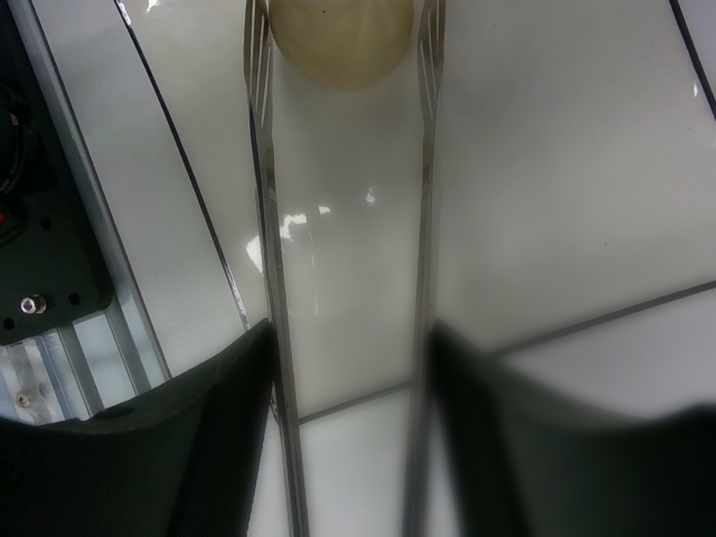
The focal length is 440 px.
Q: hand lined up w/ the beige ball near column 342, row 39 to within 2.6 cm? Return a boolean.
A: False
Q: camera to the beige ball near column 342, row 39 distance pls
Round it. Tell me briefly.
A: Close to 16 cm.
